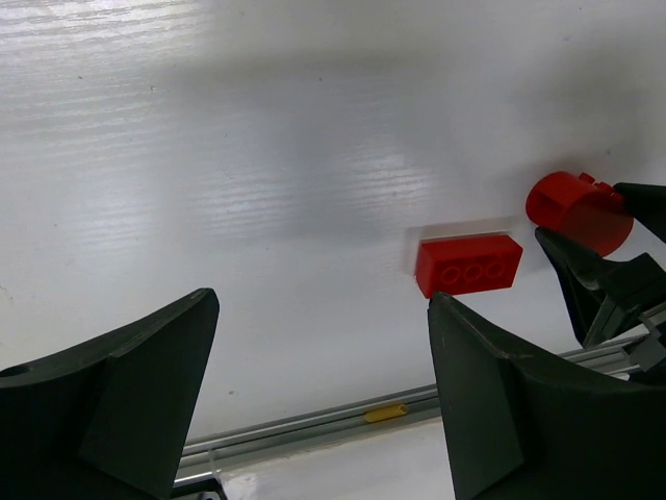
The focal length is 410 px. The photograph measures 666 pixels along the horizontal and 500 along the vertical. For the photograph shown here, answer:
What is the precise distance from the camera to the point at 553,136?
247 millimetres

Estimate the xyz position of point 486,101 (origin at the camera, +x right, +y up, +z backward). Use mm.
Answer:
(85, 84, -226)

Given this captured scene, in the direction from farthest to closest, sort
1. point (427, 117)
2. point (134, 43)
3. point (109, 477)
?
point (427, 117)
point (134, 43)
point (109, 477)

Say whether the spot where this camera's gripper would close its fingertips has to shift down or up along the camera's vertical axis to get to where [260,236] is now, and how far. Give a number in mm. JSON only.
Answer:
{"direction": "up", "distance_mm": 26}

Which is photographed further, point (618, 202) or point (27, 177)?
point (618, 202)

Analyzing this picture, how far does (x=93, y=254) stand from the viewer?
0.730ft

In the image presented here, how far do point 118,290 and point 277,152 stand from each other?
12.4 cm

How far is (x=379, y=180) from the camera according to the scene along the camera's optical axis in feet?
0.780

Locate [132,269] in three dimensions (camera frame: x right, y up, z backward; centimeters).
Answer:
(-11.5, -0.9, -23.3)

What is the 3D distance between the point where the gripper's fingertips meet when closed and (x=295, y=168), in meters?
0.097

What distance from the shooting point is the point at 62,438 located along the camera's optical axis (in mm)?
70

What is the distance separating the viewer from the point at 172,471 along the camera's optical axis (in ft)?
0.372

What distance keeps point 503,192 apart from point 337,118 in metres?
0.122

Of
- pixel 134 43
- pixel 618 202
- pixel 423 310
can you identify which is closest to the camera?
pixel 134 43

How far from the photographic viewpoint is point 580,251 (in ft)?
0.724

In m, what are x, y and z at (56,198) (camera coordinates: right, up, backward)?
(-0.138, 0.028, -0.202)

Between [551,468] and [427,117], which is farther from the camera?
[427,117]

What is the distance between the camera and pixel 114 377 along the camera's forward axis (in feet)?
0.278

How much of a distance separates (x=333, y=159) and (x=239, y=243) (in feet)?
0.238

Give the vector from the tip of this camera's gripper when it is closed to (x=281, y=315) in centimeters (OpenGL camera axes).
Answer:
(-2.9, -2.5, -12.6)

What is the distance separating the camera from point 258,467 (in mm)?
350

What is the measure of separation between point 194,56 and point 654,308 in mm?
225

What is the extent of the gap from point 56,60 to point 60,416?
0.548 feet

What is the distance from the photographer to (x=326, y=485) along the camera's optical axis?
393mm

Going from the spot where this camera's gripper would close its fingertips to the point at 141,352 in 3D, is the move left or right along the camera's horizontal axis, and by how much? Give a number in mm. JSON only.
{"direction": "left", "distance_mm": 39}

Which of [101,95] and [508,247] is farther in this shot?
[508,247]
